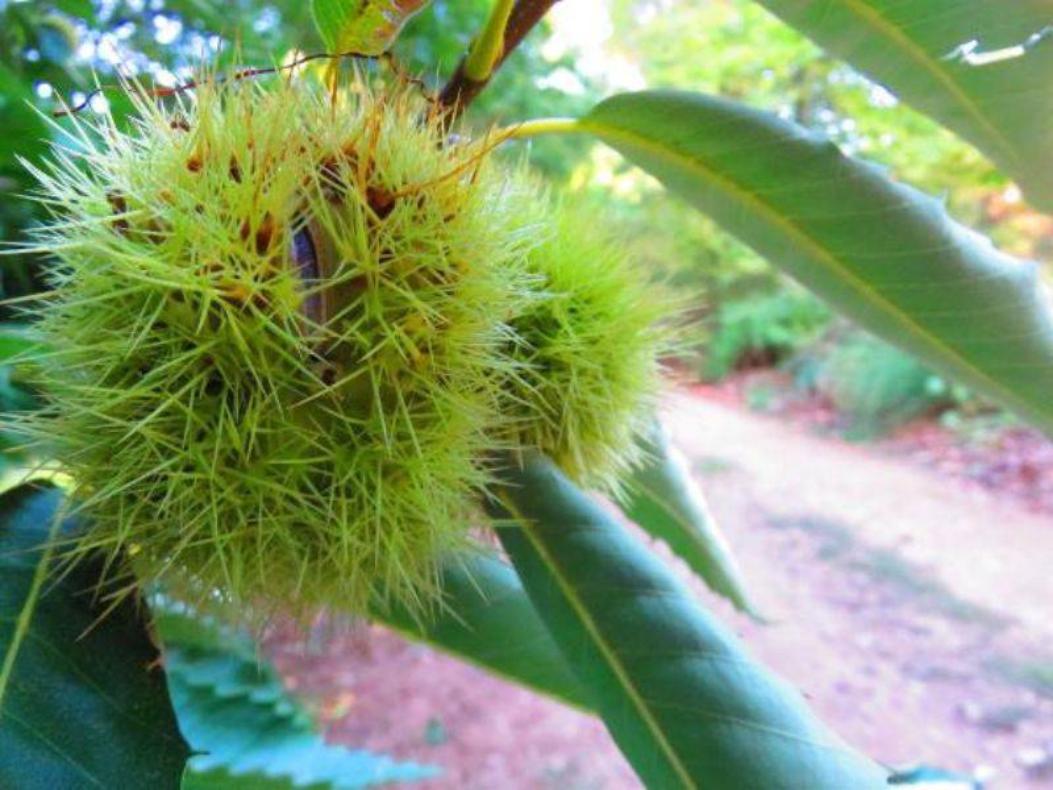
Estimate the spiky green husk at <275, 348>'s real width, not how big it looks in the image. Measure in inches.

It measures about 2.7 inches.

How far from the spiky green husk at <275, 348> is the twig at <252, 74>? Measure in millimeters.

Roughly 38 millimeters.

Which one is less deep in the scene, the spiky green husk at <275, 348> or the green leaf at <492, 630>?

Looks like the spiky green husk.

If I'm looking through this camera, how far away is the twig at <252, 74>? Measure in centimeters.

16.6 centimeters from the camera.

